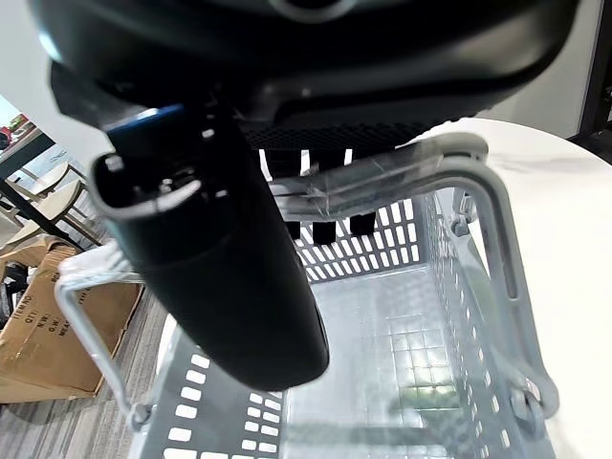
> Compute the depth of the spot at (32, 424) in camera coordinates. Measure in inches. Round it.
Roughly 50 inches.
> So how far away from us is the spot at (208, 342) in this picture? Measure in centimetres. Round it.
Roughly 6 centimetres.
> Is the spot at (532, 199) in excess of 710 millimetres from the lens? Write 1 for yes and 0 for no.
0
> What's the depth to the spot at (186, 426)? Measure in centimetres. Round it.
Roughly 23 centimetres.
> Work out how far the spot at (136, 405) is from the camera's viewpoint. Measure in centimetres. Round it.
Roughly 21 centimetres.
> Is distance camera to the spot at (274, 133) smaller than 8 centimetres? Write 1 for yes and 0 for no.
1
